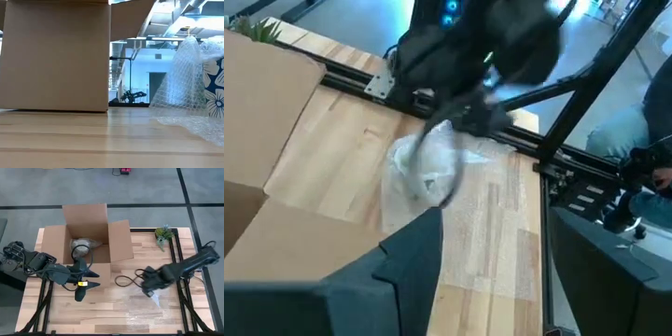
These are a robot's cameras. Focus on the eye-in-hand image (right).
Estimate the camera's range to the surface at (366, 236). (Unit: m) A rough figure will do. Tell me briefly.
=> The surface at (366, 236) sits about 0.23 metres away.
Estimate the camera's range to the surface at (444, 281). (Unit: m) A rough figure will do. Tell me briefly.
=> The surface at (444, 281) sits about 0.49 metres away.
Estimate the camera's range to the surface at (615, 104). (Unit: m) A rough figure will do. Tell me briefly.
=> The surface at (615, 104) sits about 2.71 metres away.
Estimate the camera's range to the surface at (380, 147). (Unit: m) A rough figure will do. Tell me briefly.
=> The surface at (380, 147) sits about 0.63 metres away.
